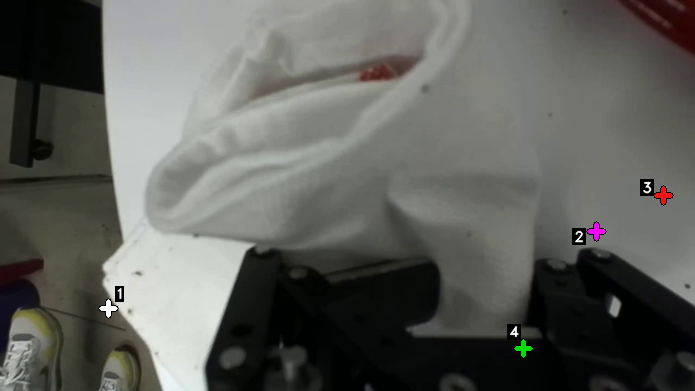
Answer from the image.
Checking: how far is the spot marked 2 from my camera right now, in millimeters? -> 147
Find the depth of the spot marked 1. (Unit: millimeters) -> 1249
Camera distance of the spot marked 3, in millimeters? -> 140
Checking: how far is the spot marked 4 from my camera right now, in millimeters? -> 88
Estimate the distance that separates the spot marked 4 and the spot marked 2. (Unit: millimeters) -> 82
